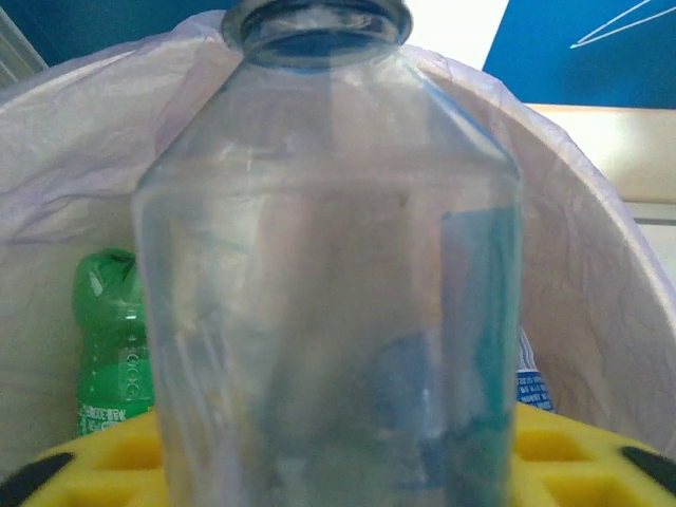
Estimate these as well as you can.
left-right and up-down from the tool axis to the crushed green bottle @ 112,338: 4 in to the left and 2 in down.
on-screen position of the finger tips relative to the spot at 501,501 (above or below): Above.
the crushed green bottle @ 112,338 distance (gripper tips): 6 in.
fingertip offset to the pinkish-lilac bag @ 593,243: 3 in to the right, 1 in up and 2 in forward.
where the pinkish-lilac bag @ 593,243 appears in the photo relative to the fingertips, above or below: Above.
